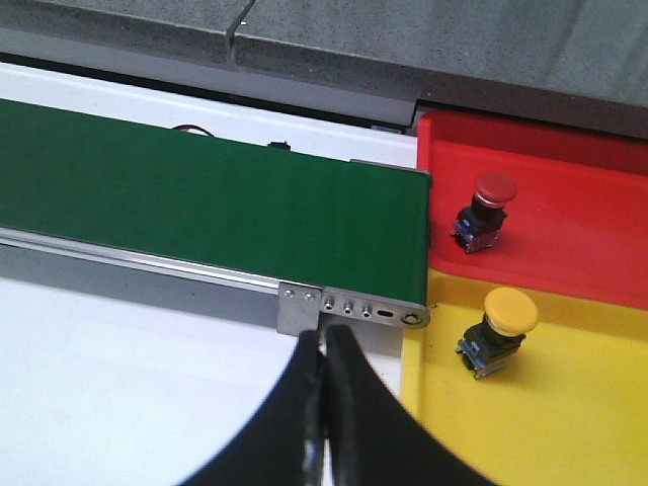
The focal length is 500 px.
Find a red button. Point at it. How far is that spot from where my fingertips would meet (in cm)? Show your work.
Where the fingertips would meet: pixel (333, 368), depth ≈ 11.7 cm
Red button: pixel (493, 186), depth ≈ 44.6 cm
Ahead = object depth − fingertip depth = 44.6 − 11.7 = 32.9 cm
Right of the fingertips ≈ 15.1 cm
Down from the fingertips ≈ -7.2 cm
Total distance = √(ahead² + right² + down²) = √(32.9² + 15.1² + (-7.2)²) = 36.9 cm
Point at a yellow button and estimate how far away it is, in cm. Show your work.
Position in the image: (511, 311)
Opposite edges: (486, 311), (537, 311)
Size in pixels = 537 − 486 = 51 px
Real size ≈ 3.5 cm
Distance from the camera = focal length × real size ÷ size in pixels = 500 × 3.5 ÷ 51 = 34.3 cm
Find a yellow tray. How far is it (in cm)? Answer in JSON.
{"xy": [559, 417], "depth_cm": 38.5}
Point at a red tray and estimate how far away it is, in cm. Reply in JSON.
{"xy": [574, 230], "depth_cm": 52.5}
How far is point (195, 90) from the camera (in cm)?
63.7
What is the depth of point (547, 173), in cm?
58.7
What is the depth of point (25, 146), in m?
0.443
